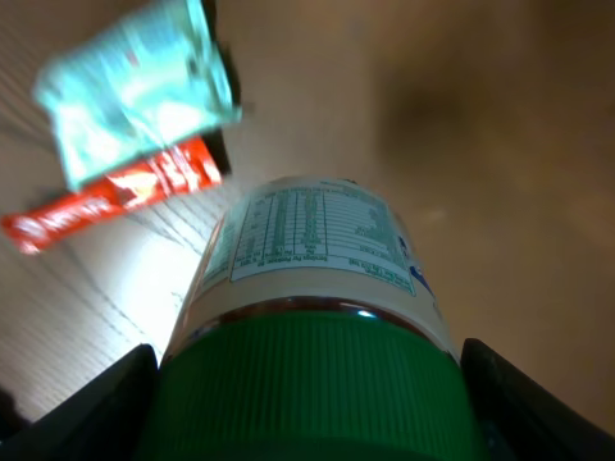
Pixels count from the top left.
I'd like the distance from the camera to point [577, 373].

Approx. 30.9 cm

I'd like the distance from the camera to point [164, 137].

Approx. 26.4 cm

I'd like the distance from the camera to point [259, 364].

Approx. 6.2 cm

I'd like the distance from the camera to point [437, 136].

Approx. 27.8 cm

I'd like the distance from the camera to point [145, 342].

Approx. 31.3 cm

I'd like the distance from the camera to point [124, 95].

Approx. 25.0 cm

